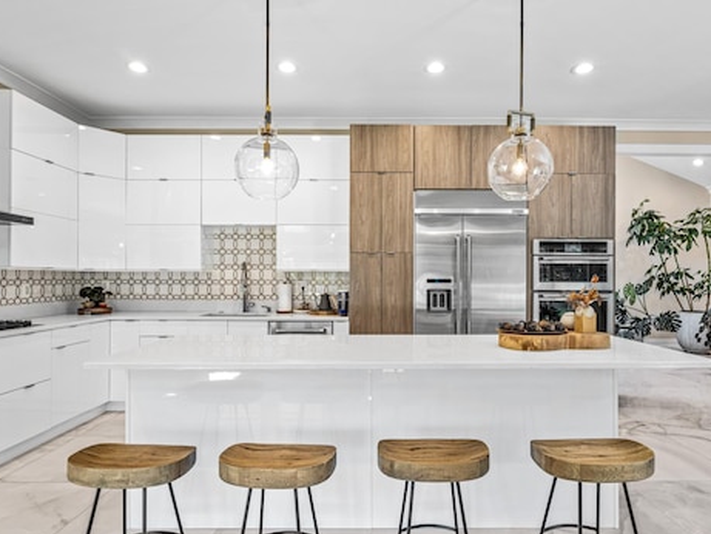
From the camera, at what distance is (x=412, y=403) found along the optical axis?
2.45 metres

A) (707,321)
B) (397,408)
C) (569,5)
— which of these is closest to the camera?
(397,408)

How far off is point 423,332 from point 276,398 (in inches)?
88.3

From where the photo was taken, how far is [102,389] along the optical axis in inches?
179

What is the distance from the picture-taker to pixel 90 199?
4.62 m

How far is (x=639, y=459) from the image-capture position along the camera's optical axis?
1818mm

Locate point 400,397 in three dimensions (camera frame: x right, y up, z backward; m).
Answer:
(0.21, -0.61, -2.45)

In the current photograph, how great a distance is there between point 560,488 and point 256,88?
140 inches

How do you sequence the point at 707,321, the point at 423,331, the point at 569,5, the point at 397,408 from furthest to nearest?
the point at 707,321
the point at 423,331
the point at 569,5
the point at 397,408

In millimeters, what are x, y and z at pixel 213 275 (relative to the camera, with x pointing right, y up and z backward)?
(-1397, -87, -5280)

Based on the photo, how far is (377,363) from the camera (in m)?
2.08

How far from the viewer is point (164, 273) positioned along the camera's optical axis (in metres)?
5.29

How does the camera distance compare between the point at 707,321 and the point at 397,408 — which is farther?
the point at 707,321

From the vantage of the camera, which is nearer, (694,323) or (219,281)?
(219,281)

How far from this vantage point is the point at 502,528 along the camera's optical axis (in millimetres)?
2462

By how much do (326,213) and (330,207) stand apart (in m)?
0.07

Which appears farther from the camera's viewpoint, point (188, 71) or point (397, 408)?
point (188, 71)

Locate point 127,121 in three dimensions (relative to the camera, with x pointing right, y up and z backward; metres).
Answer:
(-2.17, 1.38, -5.15)

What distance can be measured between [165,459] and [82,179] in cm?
344

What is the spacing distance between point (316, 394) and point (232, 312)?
291 cm

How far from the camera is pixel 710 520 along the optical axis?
2.55 m

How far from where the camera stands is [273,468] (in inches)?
69.6

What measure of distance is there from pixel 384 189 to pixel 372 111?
772 mm
